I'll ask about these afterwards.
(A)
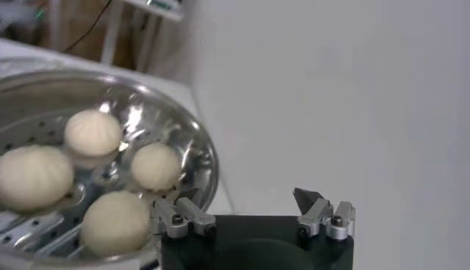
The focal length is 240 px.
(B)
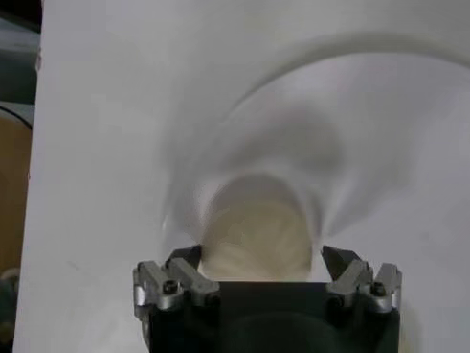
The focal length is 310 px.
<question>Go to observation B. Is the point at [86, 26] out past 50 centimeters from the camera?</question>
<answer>no</answer>
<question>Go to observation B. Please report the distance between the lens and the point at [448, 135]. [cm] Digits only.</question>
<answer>22.2</answer>
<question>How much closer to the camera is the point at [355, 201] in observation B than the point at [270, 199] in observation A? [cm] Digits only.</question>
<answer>25.7</answer>
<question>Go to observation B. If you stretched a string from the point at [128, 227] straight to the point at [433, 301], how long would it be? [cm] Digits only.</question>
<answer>24.6</answer>
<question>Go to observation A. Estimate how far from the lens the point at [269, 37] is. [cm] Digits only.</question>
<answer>57.3</answer>
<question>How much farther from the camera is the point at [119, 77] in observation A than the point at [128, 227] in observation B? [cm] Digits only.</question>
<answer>15.6</answer>
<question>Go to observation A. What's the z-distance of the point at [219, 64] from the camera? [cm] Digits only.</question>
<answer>77.3</answer>
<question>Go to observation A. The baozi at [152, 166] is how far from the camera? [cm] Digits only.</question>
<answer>35.3</answer>
